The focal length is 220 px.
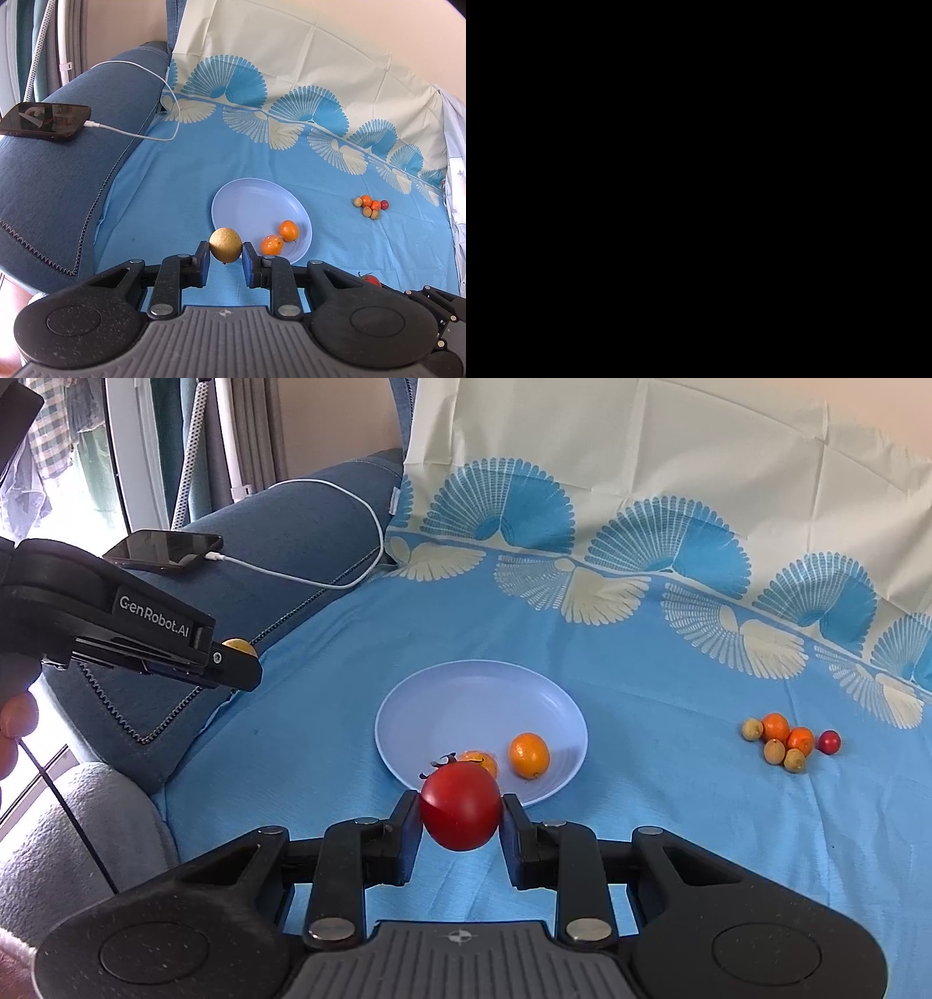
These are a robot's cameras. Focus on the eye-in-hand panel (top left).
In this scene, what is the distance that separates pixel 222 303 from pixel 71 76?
0.83 m

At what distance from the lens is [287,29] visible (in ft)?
1.58

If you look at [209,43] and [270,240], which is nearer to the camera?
[270,240]

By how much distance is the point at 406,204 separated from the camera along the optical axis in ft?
1.89

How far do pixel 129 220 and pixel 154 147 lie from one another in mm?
194

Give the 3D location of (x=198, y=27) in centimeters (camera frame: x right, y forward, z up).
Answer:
(-8.2, 47.4, 47.3)

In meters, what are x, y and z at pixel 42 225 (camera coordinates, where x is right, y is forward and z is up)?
(-0.205, 0.173, -0.034)

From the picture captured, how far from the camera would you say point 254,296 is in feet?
0.99

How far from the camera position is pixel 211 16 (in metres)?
0.46

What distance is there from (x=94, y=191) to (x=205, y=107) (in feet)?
1.42

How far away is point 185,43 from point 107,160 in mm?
425

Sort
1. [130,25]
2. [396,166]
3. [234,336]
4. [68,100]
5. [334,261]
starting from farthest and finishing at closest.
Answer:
[396,166] > [130,25] > [334,261] > [68,100] > [234,336]

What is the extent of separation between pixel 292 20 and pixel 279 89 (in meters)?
0.23

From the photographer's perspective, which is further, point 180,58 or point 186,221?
point 180,58

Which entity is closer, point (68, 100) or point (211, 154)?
point (68, 100)

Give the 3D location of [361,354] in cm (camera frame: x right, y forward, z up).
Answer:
(3.4, 3.6, -4.1)

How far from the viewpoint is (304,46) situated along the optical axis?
508 mm

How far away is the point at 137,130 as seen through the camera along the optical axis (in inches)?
16.76

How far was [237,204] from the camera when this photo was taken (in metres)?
0.41

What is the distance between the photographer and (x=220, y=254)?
0.13 meters

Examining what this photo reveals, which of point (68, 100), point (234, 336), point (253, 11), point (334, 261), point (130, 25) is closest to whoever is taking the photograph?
point (234, 336)

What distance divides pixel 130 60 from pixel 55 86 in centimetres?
41.1

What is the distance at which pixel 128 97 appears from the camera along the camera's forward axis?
14.54 inches
